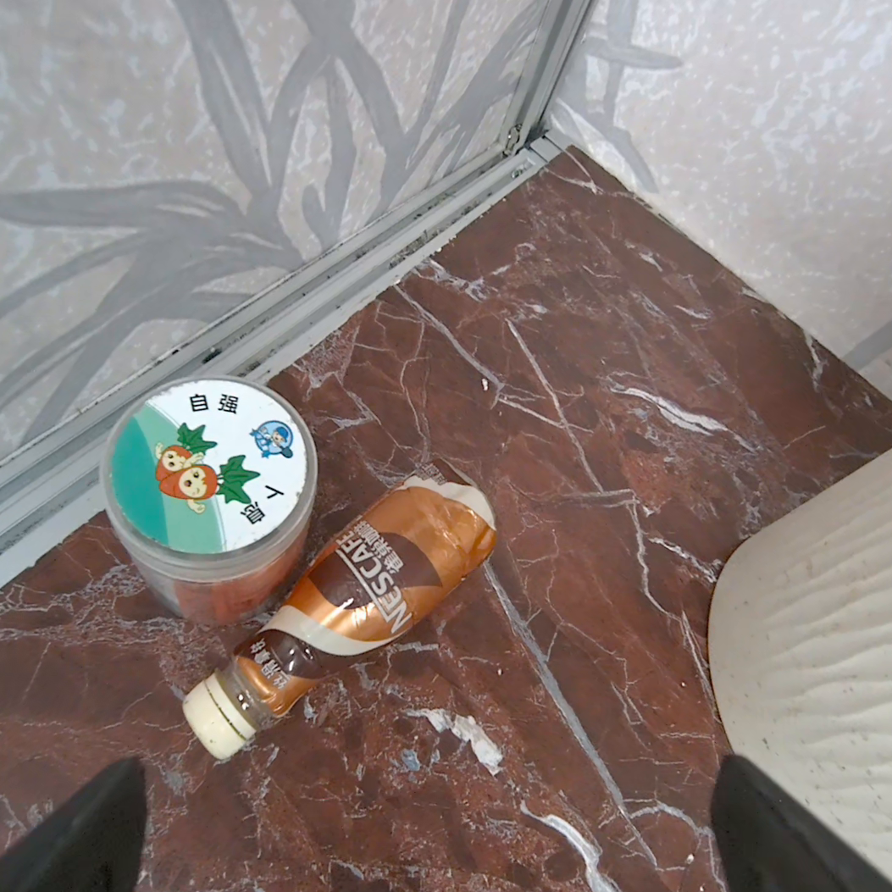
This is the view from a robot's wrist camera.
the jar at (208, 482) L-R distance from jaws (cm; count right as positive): -9
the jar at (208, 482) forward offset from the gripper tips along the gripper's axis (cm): 14
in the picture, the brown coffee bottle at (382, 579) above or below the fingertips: above
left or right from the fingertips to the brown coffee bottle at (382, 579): left
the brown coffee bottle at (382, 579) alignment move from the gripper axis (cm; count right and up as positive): -2, -7
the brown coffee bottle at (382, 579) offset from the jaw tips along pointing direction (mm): 152
